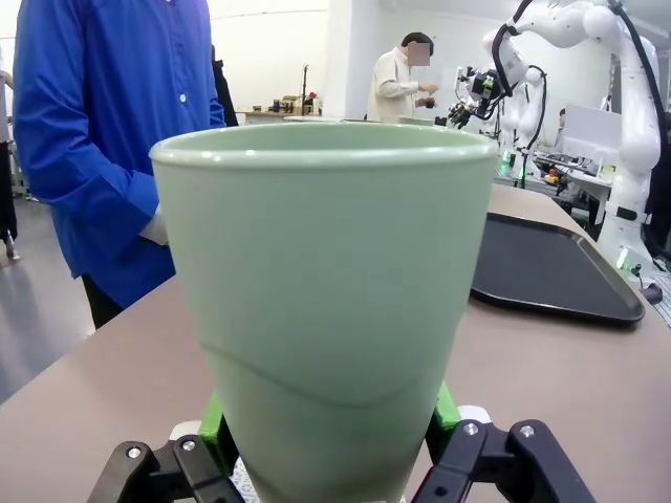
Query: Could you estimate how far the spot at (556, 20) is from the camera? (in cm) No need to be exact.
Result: 77 cm
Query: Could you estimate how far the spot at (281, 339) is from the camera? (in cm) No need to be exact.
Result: 7 cm
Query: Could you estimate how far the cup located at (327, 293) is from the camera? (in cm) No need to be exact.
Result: 6 cm
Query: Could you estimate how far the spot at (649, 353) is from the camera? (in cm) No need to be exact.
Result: 29 cm
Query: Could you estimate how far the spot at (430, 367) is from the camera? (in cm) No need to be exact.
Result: 8 cm
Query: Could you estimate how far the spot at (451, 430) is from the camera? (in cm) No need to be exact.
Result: 9 cm
